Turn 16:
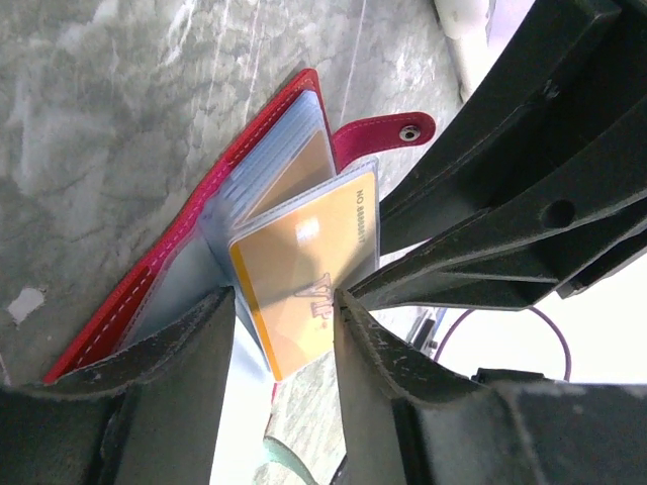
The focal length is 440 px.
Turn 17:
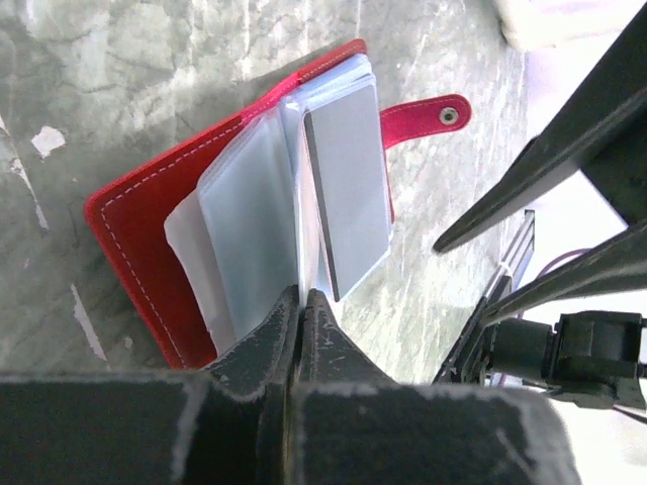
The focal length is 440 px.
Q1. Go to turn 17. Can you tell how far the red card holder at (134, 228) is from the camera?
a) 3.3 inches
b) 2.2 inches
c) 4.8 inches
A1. c

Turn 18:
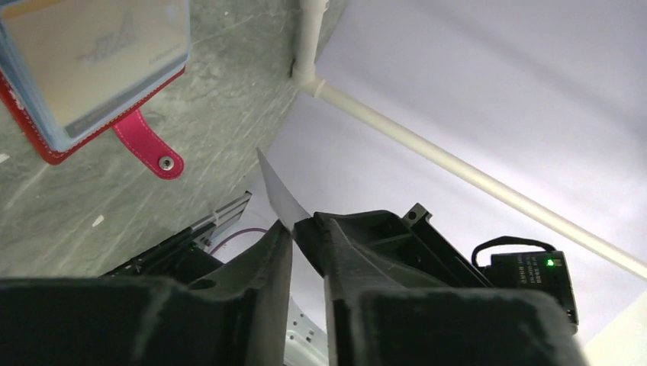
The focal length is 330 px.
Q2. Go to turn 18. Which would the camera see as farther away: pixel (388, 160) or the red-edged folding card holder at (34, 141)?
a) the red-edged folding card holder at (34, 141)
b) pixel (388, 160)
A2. b

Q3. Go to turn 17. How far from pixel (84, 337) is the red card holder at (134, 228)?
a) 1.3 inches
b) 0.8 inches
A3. a

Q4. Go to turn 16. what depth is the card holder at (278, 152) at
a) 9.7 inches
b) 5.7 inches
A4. b

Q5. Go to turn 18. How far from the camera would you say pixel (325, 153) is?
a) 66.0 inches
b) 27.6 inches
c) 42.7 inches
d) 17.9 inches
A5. b

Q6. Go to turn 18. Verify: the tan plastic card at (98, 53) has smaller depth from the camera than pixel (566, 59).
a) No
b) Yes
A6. b

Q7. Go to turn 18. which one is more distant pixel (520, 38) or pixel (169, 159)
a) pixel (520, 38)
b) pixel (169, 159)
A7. a

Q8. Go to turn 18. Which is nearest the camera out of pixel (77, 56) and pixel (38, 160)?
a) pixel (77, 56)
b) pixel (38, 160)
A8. a

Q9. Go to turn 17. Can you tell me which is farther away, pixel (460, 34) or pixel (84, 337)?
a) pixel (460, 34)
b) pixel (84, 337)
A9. a

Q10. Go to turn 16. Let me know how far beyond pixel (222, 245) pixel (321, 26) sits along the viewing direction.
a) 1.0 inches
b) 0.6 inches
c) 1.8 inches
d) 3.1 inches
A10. c

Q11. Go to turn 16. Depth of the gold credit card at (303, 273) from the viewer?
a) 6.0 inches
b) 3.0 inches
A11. a

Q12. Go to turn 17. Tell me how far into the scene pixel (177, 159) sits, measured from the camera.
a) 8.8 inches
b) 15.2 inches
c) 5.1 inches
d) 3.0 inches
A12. c

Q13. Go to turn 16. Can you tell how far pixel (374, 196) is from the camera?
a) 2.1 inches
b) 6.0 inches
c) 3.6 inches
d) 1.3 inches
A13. b

